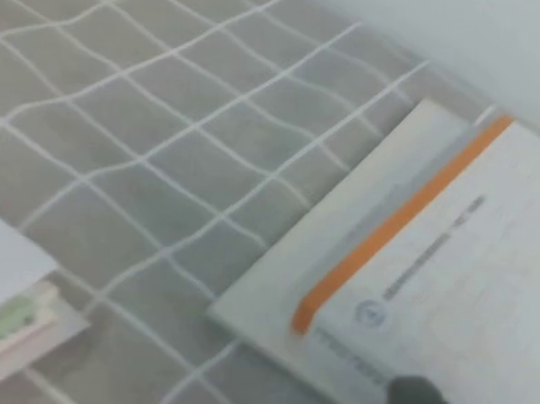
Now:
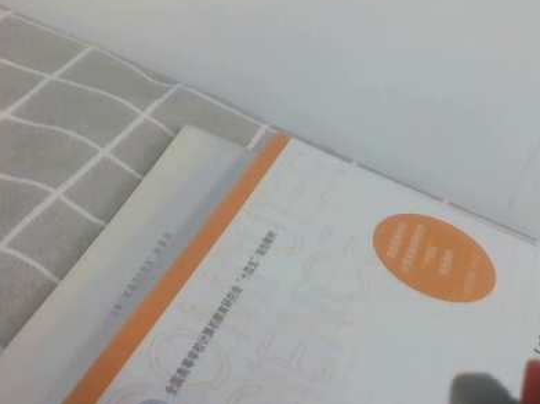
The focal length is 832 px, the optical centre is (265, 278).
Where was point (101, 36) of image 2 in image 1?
[367, 15]
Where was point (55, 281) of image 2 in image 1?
[309, 207]
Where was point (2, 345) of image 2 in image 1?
[268, 245]
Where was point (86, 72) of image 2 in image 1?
[351, 44]
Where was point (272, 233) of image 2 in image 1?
[482, 197]
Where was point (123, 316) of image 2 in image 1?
[356, 241]
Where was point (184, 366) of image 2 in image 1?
[398, 282]
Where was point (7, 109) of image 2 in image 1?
[288, 69]
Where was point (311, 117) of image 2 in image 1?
[535, 106]
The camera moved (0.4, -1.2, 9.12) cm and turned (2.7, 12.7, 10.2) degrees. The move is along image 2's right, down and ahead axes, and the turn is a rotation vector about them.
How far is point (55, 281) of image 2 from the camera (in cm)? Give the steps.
Match in image 1: (309, 207)
Lens distortion: small
Corrected for the turn = (309, 207) rotated by (-2.7, -12.7, -10.2) degrees = (114, 255)
Shift in x = 114 - 55 = 59 px
Pixels from centre = 114 - 265 = -151 px
Depth = (focal length * move right - pixels from centre * move ahead) / shift = (832 * 0.4 - (-151) * 9.12) / 59 = (332.8 - (-1377.12)) / 59 = 1709.92 / 59 = 29.0 cm
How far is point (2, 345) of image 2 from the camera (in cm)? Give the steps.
Match in image 1: (268, 245)
Lens distortion: small
Corrected for the turn = (268, 245) rotated by (-2.7, -12.7, -10.2) degrees = (79, 301)
Shift in x = 79 - 2 = 77 px
Pixels from centre = 79 - 265 = -186 px
Depth = (focal length * move right - pixels from centre * move ahead) / shift = (832 * 0.4 - (-186) * 9.12) / 77 = (332.8 - (-1696.32)) / 77 = 2029.12 / 77 = 26.4 cm
